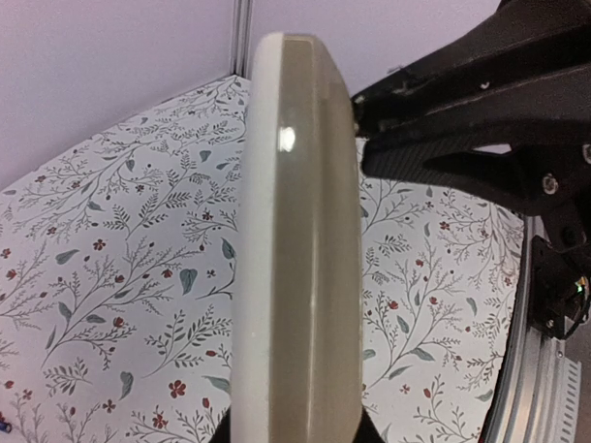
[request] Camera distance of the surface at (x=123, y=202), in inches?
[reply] 15.9 in.
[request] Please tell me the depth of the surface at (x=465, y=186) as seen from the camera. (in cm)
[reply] 8.6 cm.
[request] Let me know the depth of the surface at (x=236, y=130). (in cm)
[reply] 55.5 cm.
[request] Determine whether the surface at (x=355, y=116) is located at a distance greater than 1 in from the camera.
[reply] Yes.
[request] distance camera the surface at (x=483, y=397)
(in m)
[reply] 0.286 m.
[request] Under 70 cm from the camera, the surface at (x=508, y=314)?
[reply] Yes.
